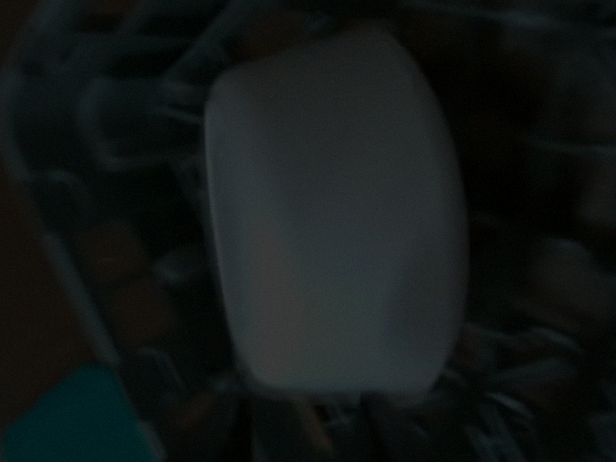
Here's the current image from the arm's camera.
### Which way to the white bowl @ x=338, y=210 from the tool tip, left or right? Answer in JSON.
{"estimate": "right"}

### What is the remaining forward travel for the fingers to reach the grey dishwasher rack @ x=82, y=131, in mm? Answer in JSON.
{"estimate_mm": 204}

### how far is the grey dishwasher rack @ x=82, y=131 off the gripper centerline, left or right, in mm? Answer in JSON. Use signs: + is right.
{"right_mm": -113}

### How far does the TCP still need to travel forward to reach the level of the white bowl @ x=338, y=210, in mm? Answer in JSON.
{"estimate_mm": 68}

